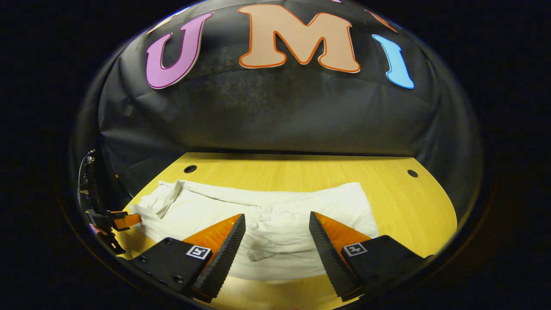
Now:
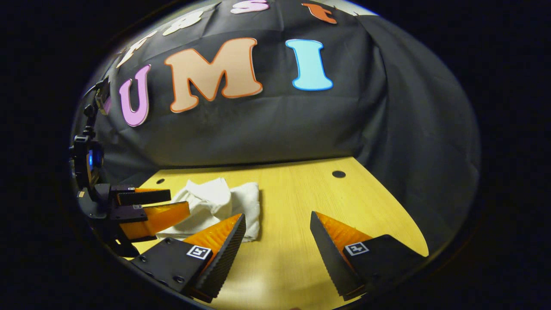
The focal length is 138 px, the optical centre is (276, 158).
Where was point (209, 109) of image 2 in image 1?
[296, 75]
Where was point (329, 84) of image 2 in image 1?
[412, 85]
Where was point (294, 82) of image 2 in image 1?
[387, 74]
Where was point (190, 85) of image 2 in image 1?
[277, 39]
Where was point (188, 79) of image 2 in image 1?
[275, 32]
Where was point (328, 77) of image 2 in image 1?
[410, 78]
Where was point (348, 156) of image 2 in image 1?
[409, 156]
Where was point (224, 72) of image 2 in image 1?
[322, 39]
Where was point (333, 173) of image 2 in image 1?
[408, 172]
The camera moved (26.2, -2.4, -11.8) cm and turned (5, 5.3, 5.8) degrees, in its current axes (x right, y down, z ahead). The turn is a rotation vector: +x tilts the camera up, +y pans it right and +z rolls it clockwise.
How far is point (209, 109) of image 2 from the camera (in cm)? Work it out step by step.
In image 1: (296, 75)
Lens distortion: too large to triangulate
Depth ~ 46.2 cm
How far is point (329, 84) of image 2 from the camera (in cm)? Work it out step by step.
In image 1: (412, 85)
Lens distortion: too large to triangulate
Depth ~ 44.6 cm
